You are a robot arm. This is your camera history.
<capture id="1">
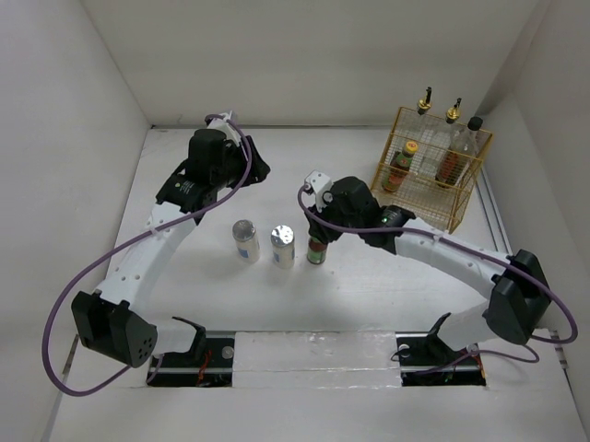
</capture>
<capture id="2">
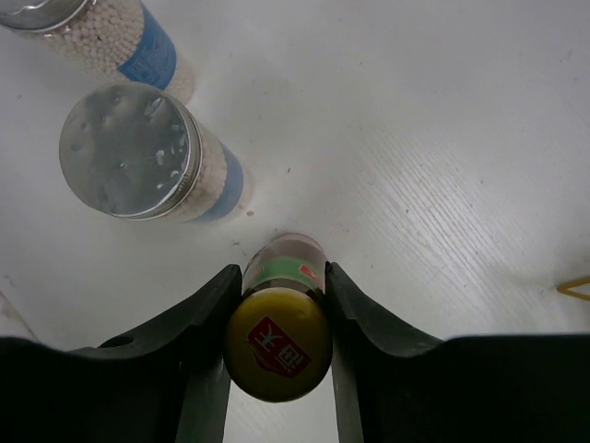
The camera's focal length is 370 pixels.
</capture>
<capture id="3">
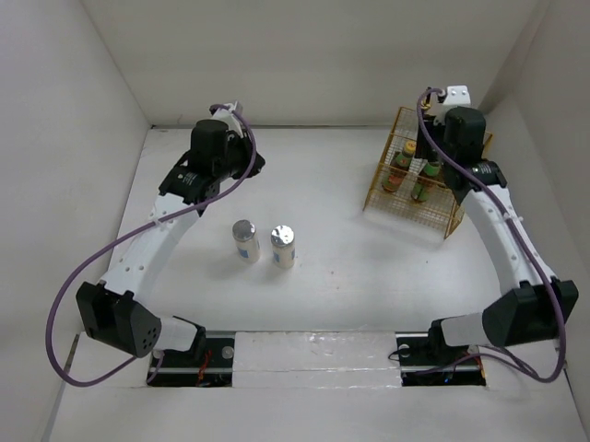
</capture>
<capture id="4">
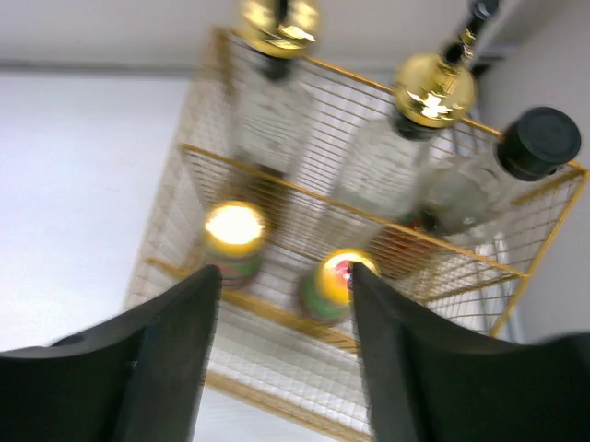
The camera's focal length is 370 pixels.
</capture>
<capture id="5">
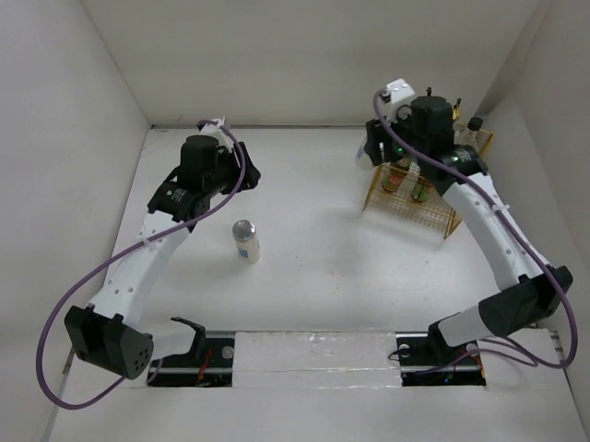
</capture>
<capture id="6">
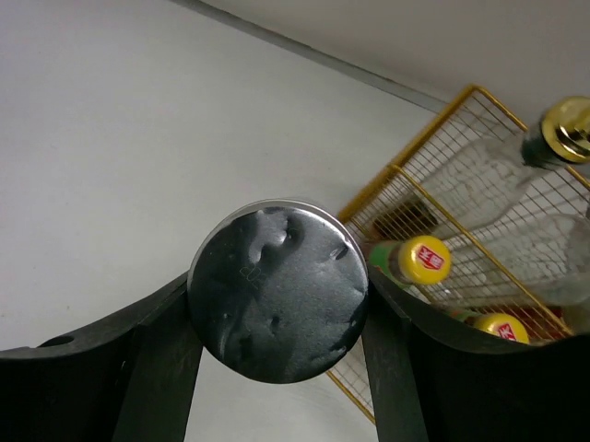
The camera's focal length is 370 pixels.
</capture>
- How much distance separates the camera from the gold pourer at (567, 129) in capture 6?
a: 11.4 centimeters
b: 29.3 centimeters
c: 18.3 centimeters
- c
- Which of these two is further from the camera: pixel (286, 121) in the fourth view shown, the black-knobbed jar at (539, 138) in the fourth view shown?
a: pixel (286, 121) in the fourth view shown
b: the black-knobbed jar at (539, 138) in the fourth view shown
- a
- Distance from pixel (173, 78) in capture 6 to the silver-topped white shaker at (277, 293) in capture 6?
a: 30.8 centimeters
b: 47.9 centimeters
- b
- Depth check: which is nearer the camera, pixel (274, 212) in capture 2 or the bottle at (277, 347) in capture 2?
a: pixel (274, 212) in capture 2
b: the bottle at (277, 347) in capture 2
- b
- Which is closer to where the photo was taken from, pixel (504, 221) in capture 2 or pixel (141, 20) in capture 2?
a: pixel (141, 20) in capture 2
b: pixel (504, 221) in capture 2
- a
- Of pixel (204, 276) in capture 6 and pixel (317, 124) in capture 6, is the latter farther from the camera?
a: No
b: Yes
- b
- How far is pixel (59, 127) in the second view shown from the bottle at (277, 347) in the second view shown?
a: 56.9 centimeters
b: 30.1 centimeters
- b
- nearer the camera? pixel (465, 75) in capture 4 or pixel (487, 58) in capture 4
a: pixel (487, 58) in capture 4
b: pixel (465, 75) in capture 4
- b
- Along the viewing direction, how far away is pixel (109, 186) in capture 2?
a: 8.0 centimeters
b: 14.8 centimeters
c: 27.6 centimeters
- b
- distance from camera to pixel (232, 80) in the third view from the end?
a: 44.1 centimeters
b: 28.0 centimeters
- b
